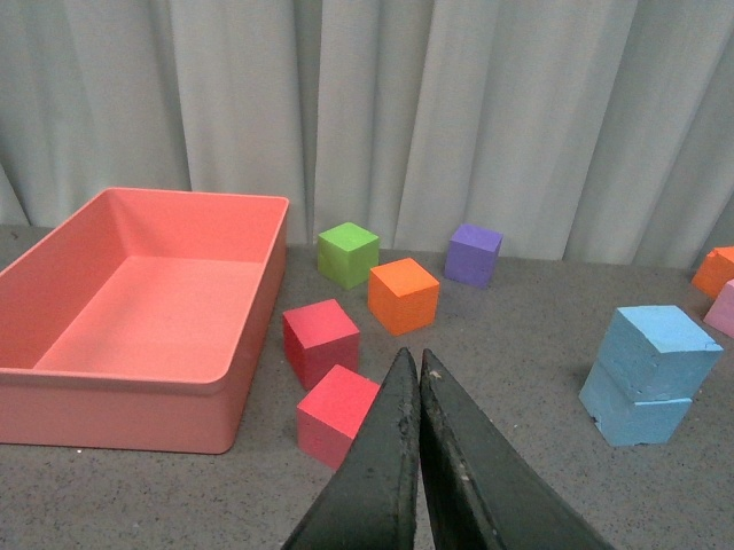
Input: What's the depth of the spot at <106, 338> in this frame?
Output: ~509 mm
Input: Looking at this photo, is the spot at <242, 256> farther from the camera than the spot at <390, 325>? (Y/N)
Output: Y
Input: What is the distance between the spot at <390, 325> and the spot at <85, 189>, measured point to point?
Output: ~513 mm
Input: Does the gap between the lens and the spot at <231, 460> exceed 170 mm? (Y/N)
Output: Y
Input: In three-dimensional space, how far apart are the spot at <106, 338> and the spot at <141, 236>?
Output: ~179 mm
Input: So how far away from us is the spot at <141, 236> in this picture?
Output: ~634 mm
Input: Ranking the spot at <85, 189> and the spot at <280, 408> by distance from the camera, which comes out farther?
Output: The spot at <85, 189>
